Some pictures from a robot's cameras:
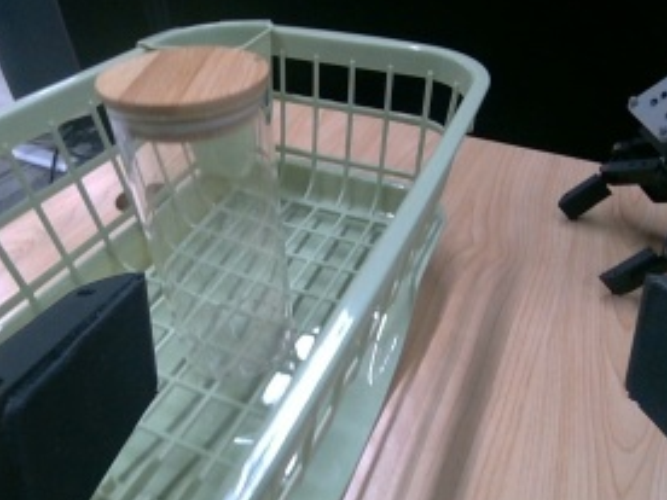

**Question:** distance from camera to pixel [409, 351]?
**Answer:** 34.1 cm

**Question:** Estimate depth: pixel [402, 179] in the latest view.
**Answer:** 41.1 cm

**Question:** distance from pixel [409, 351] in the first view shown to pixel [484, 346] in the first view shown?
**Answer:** 5.0 cm

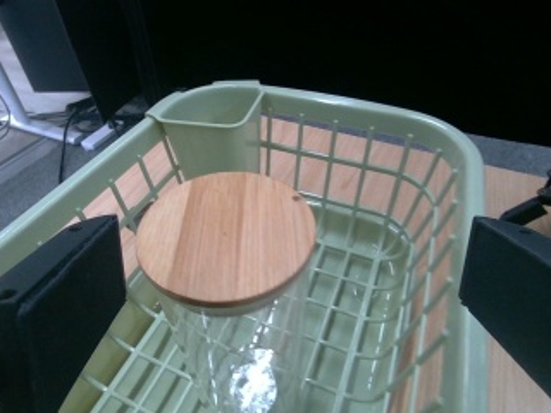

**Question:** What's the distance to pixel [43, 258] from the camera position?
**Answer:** 7.1 cm

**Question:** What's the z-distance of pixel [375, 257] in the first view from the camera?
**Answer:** 17.7 cm

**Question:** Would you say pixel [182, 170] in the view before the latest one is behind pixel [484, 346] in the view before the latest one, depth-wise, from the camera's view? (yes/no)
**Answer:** no

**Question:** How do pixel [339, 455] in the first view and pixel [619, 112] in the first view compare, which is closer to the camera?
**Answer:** pixel [339, 455] in the first view

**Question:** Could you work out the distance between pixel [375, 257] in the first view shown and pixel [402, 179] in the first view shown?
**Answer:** 24.4 cm

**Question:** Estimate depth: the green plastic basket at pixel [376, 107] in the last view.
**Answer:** 28.2 cm

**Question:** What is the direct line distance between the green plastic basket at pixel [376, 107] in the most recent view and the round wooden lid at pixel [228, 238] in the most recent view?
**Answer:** 19.2 cm

